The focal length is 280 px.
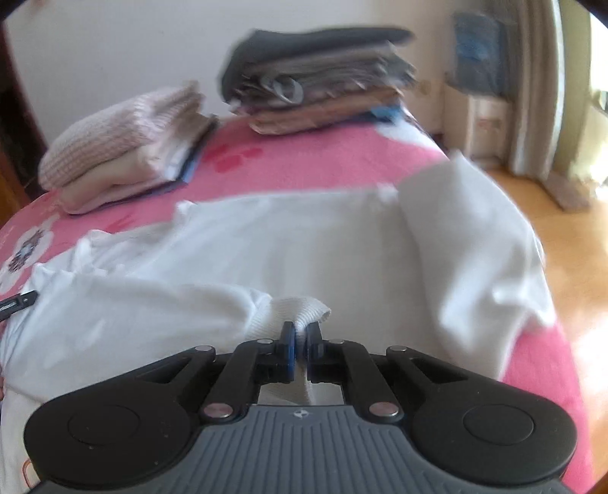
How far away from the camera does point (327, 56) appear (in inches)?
11.19

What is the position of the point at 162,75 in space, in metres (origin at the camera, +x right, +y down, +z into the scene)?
(-0.643, -0.848, 0.973)

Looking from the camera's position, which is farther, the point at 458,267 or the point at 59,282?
the point at 59,282

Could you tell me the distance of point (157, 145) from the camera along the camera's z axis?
1.096 ft

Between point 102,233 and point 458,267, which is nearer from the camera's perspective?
point 458,267

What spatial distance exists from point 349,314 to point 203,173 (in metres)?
0.303

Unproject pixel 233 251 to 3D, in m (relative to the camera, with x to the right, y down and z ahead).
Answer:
(-0.056, -0.007, 0.225)

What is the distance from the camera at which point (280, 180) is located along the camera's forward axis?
307mm

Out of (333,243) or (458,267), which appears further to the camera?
(333,243)

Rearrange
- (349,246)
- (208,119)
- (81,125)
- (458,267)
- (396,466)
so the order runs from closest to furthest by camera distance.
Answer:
(396,466) → (458,267) → (349,246) → (81,125) → (208,119)

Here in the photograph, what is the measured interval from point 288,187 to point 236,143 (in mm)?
184

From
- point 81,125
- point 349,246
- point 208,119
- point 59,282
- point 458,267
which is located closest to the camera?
point 458,267

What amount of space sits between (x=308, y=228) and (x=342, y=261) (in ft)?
0.147

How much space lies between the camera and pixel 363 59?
289 mm

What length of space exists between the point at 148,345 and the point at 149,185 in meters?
0.275

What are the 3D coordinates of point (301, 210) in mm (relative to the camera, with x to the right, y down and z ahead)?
(-1, -43, 243)

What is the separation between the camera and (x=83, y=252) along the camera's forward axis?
0.947 feet

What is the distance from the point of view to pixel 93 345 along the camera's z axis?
0.185 metres

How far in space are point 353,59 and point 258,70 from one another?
0.396ft

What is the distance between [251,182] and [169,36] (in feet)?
3.794

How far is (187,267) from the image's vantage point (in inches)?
8.85

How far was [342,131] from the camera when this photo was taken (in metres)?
0.365

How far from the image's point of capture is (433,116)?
3.802ft
